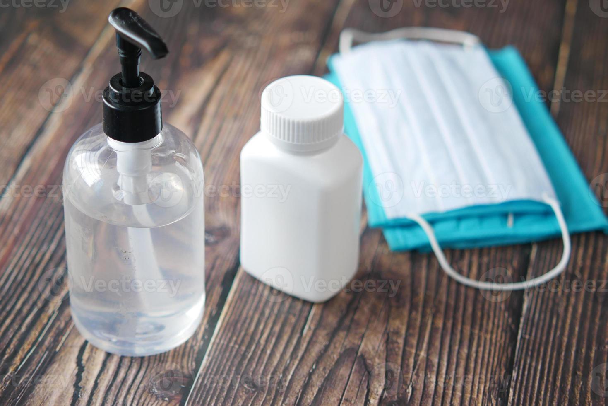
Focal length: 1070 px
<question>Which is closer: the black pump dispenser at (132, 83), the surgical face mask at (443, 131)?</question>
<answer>black pump dispenser</answer>
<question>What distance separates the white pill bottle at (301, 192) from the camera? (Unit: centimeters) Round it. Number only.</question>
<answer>51</answer>
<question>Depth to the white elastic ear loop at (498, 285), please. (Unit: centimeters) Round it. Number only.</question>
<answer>56</answer>
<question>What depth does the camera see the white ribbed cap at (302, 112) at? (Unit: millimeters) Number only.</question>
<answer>493</answer>
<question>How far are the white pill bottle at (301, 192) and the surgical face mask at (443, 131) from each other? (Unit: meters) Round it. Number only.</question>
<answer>0.15</answer>
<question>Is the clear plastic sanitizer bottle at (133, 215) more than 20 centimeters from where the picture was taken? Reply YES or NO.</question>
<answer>YES</answer>
